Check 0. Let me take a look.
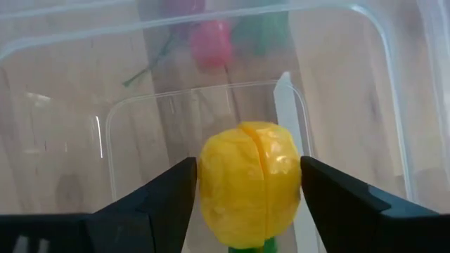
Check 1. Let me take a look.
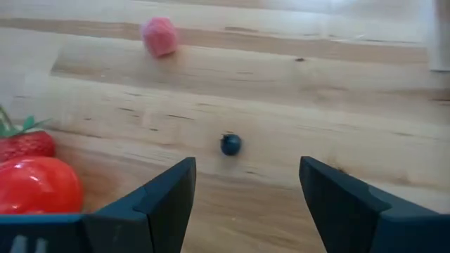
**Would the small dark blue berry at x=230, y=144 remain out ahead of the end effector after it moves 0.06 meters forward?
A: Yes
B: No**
B

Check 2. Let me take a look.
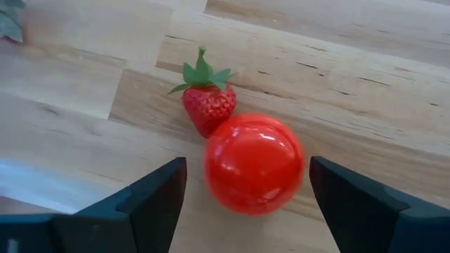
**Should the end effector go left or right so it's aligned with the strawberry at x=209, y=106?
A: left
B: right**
A

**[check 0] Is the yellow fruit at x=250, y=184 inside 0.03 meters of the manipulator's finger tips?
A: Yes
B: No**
A

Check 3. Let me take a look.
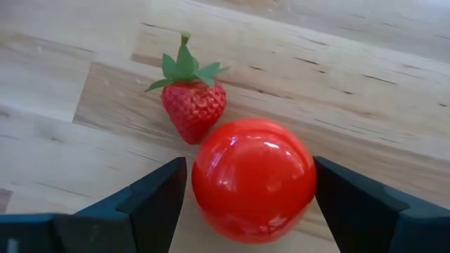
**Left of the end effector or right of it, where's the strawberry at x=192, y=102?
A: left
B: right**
A

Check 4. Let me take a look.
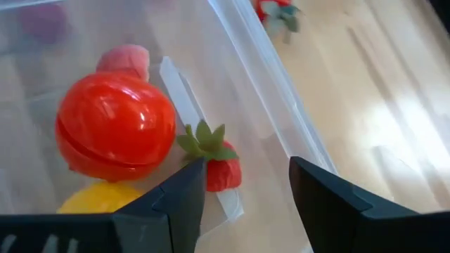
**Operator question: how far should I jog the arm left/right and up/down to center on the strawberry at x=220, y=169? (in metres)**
Left: 0.016 meters; down: 0.019 meters

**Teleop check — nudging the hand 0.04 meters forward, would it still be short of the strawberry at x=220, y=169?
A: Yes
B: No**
B

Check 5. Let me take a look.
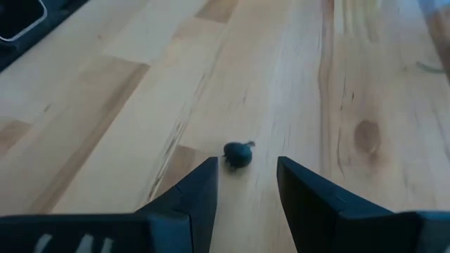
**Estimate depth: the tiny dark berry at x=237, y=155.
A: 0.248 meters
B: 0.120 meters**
B

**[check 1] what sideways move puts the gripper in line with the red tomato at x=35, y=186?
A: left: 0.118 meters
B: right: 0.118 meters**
A

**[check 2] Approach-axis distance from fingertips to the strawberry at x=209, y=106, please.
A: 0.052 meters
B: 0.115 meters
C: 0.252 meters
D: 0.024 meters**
D

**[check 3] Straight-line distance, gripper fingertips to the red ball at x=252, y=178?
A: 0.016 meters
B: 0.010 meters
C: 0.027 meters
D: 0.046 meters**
C

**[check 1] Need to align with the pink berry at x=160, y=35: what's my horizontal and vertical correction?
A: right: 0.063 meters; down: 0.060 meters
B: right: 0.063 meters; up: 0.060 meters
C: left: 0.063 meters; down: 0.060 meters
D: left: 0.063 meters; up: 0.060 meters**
D

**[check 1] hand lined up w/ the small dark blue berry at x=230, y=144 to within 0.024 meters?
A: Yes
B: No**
A

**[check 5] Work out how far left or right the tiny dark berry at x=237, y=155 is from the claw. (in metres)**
Left: 0.006 meters

